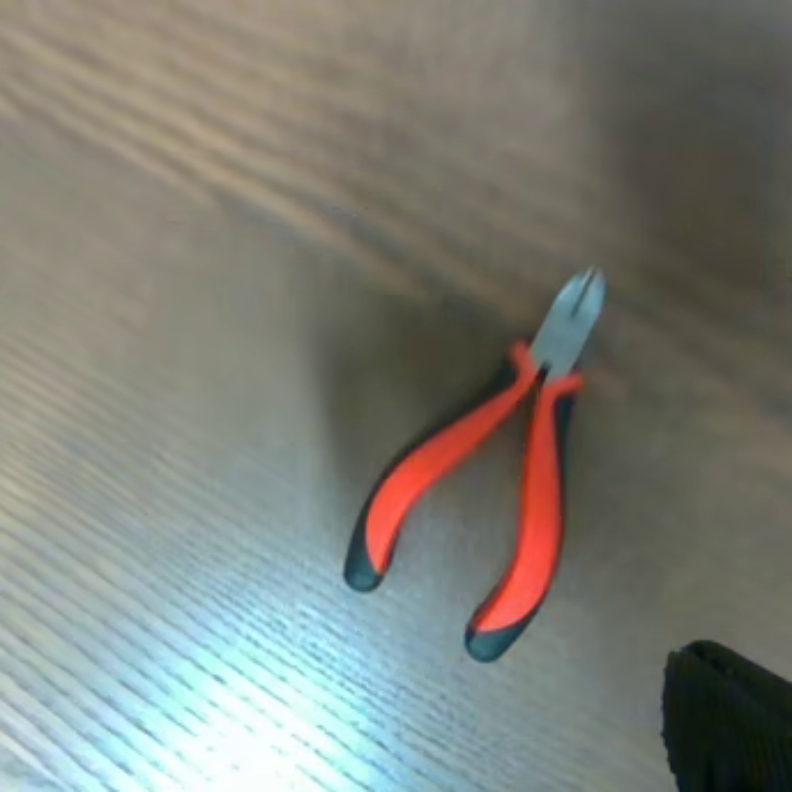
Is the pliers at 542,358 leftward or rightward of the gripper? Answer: Pretty sure it's right.
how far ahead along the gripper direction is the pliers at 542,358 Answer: 123 mm ahead.
